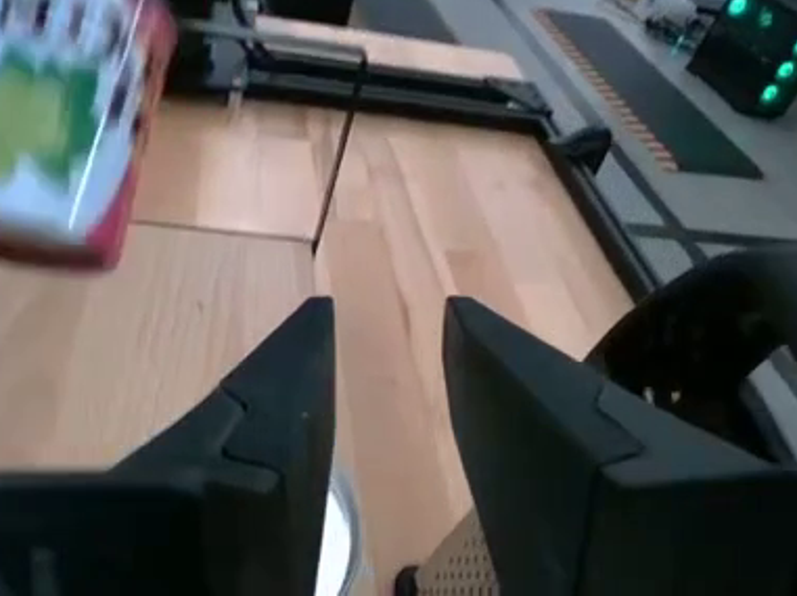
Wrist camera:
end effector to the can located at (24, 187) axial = 3.0 inches
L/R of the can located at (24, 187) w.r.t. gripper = Left
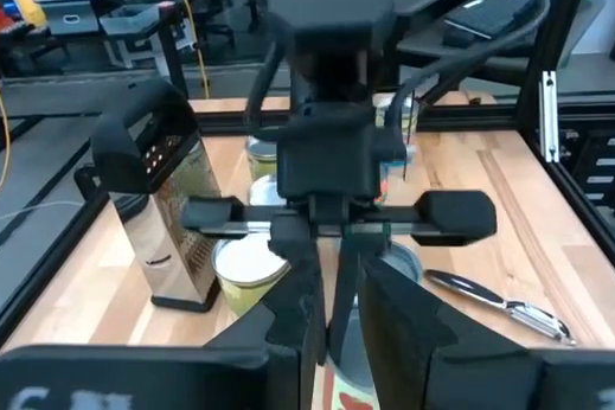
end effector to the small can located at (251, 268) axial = 7.1 inches
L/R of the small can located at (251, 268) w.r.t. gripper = Left
